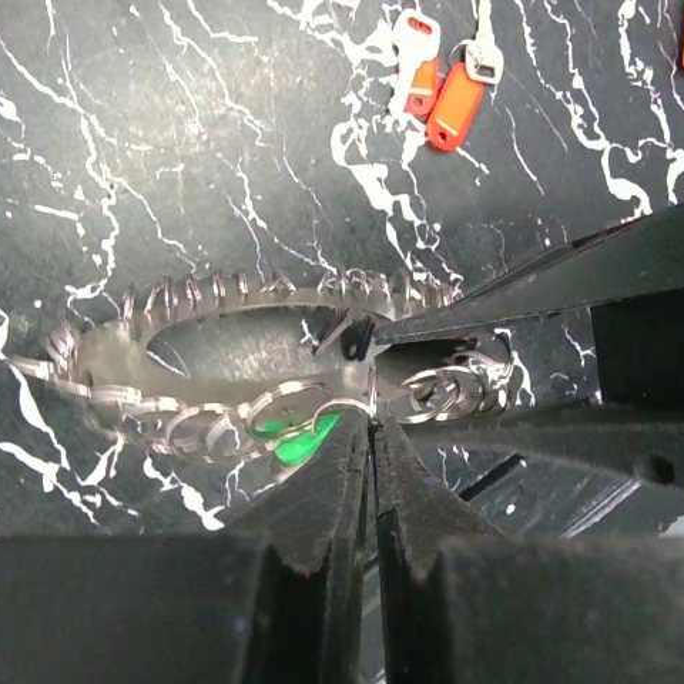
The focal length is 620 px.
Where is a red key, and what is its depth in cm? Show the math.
Position in the image: (459, 99)
Edge pixels: (437, 149), (468, 77)
Apparent size = √((468 - 437)² + (149 - 77)²) = 78 px
Real size ≈ 4.2 cm
Distance = focal length · real size / apparent size = 620 · 4.2 / 78 = 33.4 cm
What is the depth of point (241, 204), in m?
0.296
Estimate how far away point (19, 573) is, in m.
0.032
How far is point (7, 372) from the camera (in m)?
0.270
